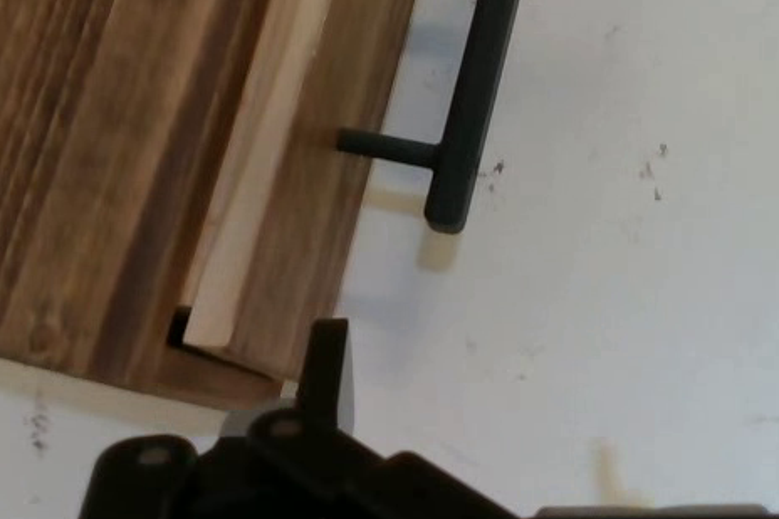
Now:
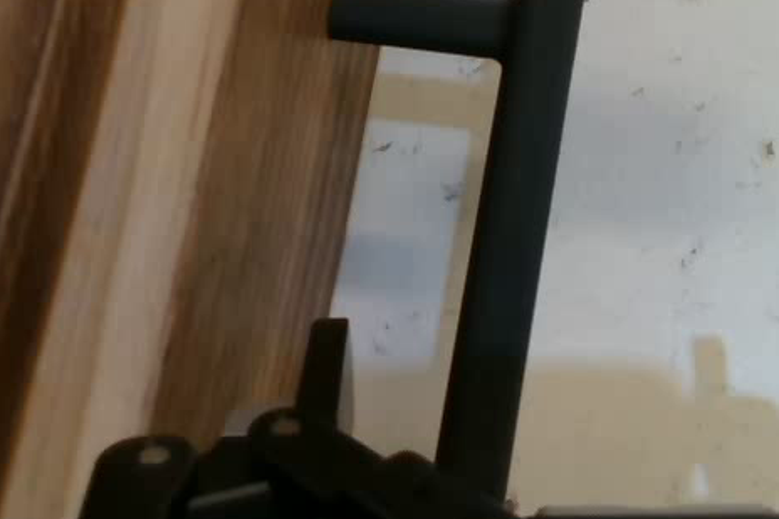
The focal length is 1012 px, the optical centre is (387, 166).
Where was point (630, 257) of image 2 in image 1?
[577, 33]
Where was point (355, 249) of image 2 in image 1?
[415, 30]
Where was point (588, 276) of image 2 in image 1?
[552, 43]
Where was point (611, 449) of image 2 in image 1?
[558, 134]
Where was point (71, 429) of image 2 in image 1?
[292, 4]
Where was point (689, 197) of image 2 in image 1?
[613, 0]
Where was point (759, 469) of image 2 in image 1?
[641, 143]
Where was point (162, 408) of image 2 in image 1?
[330, 10]
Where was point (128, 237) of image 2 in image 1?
out of view
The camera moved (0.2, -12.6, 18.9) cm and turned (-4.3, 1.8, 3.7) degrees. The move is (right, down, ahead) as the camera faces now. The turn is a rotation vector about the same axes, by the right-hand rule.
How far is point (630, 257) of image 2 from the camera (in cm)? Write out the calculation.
Match in image 1: (577, 33)
Lens distortion: small
Corrected for the turn = (577, 33) rotated by (4.3, -1.8, -3.7) degrees = (535, -55)
Parallax in y = -55 - 257 = -312 px
Pixels from centre = -55 - 166 = -221 px
Depth = (focal length * move down - pixels from centre * move ahead) / parallax = (1012 * (-12.6) - (-221) * 18.9) / (-312) = (-12751.2 - (-4176.9)) / (-312) = -8574.3 / (-312) = 27.5 cm
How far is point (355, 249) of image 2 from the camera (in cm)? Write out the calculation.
Match in image 1: (415, 30)
Lens distortion: small
Corrected for the turn = (415, 30) rotated by (4.3, -1.8, -3.7) degrees = (372, -49)
Parallax in y = -49 - 249 = -298 px
Pixels from centre = -49 - 166 = -215 px
Depth = (focal length * move down - pixels from centre * move ahead) / parallax = (1012 * (-12.6) - (-215) * 18.9) / (-298) = (-12751.2 - (-4063.5)) / (-298) = -8687.7 / (-298) = 29.2 cm
